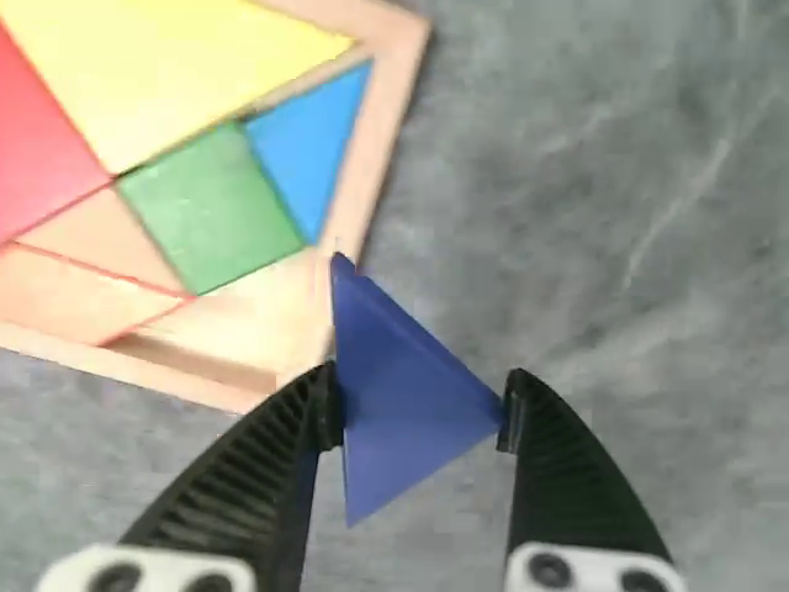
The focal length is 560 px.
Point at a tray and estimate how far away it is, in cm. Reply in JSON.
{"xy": [393, 137], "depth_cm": 14.3}
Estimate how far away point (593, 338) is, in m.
0.170
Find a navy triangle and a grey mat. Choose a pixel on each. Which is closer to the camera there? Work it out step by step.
Navy triangle: at (400, 384), depth ≈ 12.3 cm
Grey mat: at (641, 186), depth ≈ 15.1 cm
Comparison: 12.3 < 15.1
Closer: navy triangle
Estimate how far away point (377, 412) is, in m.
0.128
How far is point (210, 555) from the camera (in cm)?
7.8
